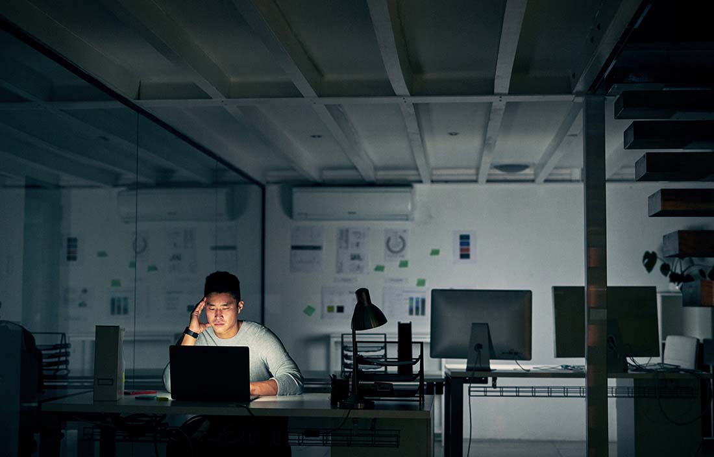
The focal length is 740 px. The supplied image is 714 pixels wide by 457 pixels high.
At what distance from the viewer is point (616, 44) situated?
346 cm

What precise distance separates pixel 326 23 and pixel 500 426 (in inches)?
183

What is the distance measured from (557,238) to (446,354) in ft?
8.96

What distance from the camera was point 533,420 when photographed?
6906 millimetres

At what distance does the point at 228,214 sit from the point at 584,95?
10.5ft

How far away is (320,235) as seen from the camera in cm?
730

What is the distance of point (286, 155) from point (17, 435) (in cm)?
318

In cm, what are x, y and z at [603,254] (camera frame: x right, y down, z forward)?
(138, 15, 414)

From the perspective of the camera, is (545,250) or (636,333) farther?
(545,250)

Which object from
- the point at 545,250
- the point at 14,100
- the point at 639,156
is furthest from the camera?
the point at 545,250

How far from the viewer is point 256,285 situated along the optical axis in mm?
7070

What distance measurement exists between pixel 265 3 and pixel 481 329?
2.49 m

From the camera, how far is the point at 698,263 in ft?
21.9

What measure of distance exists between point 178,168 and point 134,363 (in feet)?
4.67

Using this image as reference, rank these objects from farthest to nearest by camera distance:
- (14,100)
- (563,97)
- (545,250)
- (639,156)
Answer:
(545,250) → (639,156) → (563,97) → (14,100)

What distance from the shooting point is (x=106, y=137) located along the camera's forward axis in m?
4.11

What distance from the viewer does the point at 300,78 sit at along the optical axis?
3.95 m

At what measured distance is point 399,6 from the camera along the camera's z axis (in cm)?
336

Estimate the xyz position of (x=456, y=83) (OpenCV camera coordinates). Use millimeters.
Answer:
(582, -847, 4332)

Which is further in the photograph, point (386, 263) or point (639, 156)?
point (386, 263)

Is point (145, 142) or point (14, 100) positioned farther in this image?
point (145, 142)

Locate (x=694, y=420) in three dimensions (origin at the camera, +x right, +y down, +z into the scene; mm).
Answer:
(2108, 1201, 4629)

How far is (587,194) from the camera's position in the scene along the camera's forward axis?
4188 millimetres
